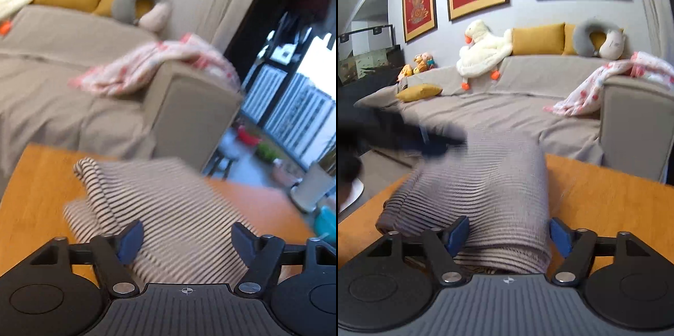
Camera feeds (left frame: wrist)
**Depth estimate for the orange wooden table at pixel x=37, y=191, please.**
0.21 m

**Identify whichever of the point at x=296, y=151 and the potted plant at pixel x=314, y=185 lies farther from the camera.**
The point at x=296, y=151

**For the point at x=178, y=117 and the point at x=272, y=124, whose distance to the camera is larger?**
The point at x=272, y=124

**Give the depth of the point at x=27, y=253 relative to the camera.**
0.15 m

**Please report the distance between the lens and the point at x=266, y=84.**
2.89 m

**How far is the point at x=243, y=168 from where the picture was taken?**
1.94 m

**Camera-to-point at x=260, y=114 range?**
3.01 m

